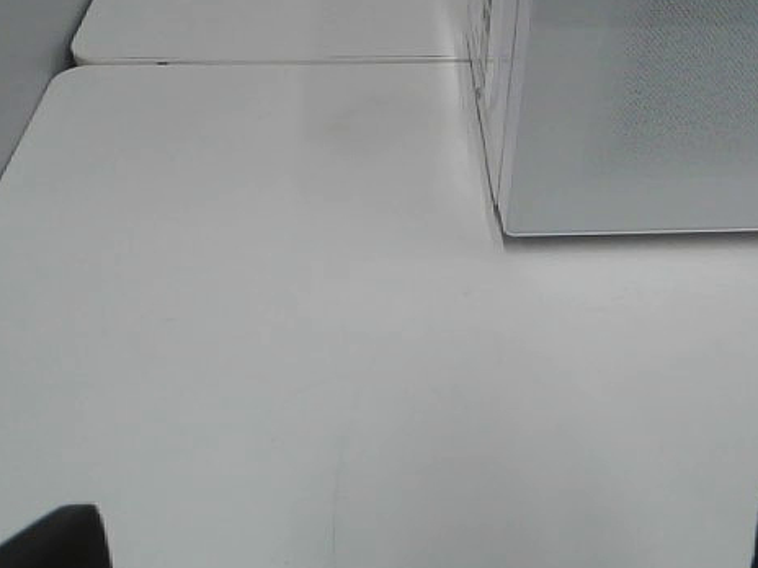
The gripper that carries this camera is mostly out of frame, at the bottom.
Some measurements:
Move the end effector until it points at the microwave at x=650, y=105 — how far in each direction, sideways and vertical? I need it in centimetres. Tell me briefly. Go 13.3cm to the right and 3.2cm up.
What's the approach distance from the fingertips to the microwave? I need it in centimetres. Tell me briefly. It's 37.0cm.
